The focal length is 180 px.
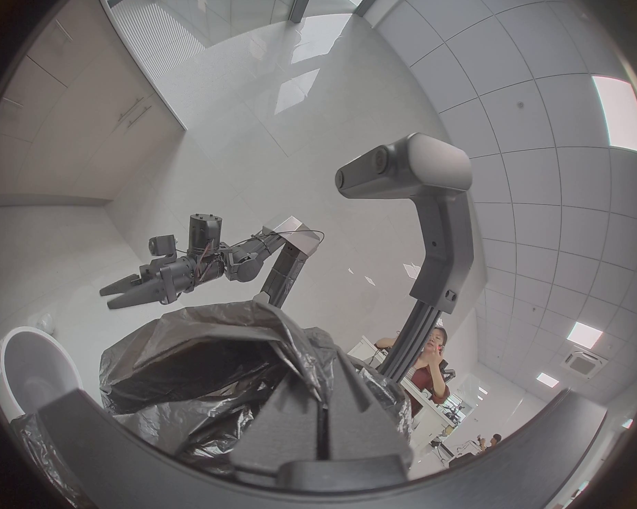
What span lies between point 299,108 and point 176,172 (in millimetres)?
908

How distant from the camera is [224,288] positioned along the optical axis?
3.562ft

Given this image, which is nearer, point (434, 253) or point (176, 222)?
point (434, 253)

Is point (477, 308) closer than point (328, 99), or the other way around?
point (328, 99)

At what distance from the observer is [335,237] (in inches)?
50.53

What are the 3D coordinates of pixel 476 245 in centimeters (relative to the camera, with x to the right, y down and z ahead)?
(234.8, -12.8, 209.4)

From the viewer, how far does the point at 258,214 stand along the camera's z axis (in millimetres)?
1080

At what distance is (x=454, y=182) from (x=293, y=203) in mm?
1101

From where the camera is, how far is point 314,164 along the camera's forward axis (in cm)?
113.1

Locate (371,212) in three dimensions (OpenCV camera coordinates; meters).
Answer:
(0.413, -0.328, 1.343)

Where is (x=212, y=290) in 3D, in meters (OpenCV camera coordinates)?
(-0.701, 0.236, 1.059)

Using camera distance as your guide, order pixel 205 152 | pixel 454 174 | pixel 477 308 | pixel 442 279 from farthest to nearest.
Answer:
pixel 477 308
pixel 205 152
pixel 442 279
pixel 454 174

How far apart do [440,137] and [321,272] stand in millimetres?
1915

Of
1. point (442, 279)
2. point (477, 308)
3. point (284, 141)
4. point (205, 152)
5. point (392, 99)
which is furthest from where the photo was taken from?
point (477, 308)

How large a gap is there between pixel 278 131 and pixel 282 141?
2.98 inches

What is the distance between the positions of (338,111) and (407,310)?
6.341ft

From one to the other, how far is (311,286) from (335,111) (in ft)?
4.360

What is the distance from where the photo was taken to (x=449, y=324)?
7.393 feet

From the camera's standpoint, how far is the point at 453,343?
233.6 cm

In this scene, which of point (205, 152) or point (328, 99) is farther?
point (328, 99)

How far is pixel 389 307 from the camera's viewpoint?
1.616 metres

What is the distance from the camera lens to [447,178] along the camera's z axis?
0.345ft

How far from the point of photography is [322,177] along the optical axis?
116.3 cm
